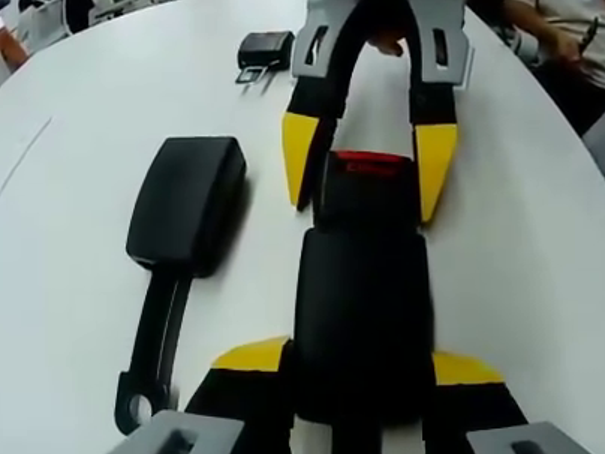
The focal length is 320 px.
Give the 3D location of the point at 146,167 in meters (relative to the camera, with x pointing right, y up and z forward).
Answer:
(-0.113, 0.040, 0.205)

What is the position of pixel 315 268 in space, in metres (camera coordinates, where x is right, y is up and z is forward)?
(0.004, -0.015, 0.115)

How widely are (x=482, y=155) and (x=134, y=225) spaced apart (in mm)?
218

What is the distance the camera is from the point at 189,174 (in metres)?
0.156

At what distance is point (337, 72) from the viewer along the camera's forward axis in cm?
16.3

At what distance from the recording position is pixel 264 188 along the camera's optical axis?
183 mm

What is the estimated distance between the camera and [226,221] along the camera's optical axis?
16.9cm

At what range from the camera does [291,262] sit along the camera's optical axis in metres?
0.154

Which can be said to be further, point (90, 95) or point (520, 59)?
point (520, 59)

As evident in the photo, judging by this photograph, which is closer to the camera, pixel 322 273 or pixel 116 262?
pixel 322 273

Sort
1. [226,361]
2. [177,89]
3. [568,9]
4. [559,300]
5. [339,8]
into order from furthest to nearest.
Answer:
[568,9] → [177,89] → [339,8] → [559,300] → [226,361]

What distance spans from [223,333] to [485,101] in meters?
0.263

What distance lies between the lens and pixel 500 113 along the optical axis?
0.703 feet

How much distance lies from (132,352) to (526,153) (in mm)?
274

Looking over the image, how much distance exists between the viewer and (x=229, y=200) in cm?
16.5

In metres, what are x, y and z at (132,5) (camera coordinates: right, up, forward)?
(-1.760, 2.045, 2.190)

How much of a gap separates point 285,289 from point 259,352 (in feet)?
0.156

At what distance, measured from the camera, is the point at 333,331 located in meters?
0.101

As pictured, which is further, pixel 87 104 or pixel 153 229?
pixel 87 104

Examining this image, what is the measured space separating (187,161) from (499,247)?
0.569 ft

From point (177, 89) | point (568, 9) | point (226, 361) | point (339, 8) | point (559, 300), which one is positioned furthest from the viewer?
point (568, 9)

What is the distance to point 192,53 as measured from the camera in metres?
0.318

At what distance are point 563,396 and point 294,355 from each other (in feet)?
0.417
